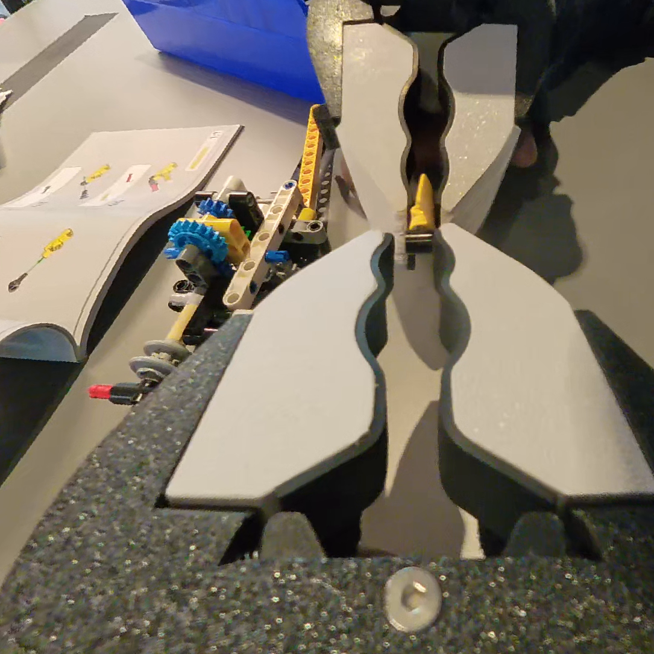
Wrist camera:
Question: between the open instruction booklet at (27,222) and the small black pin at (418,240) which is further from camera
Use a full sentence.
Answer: Given the open instruction booklet at (27,222) and the small black pin at (418,240), the farther one from the lens is the open instruction booklet.

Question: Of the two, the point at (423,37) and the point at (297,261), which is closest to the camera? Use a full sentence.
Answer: Comparing the point at (423,37) with the point at (297,261), the nearer to the camera is the point at (423,37).

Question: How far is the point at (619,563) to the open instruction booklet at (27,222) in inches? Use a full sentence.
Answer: distance from the point at (619,563) to the open instruction booklet at (27,222) is roughly 13.0 in

